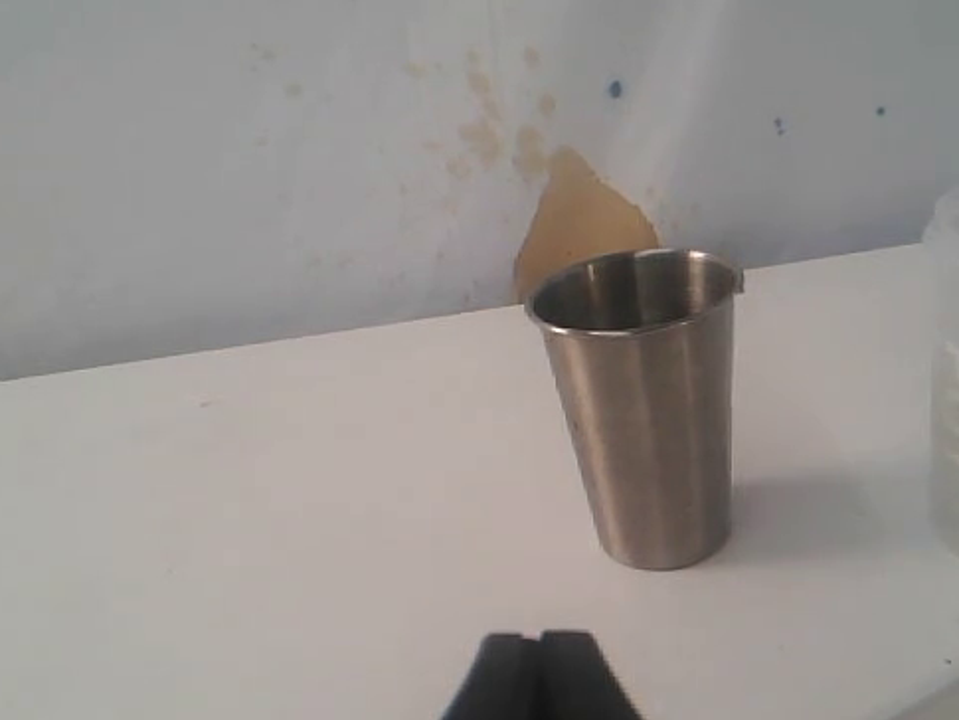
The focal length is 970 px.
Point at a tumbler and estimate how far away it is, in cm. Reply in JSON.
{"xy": [643, 408], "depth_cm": 38.9}
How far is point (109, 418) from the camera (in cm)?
68.8
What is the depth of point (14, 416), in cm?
71.5
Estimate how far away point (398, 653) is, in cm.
42.3
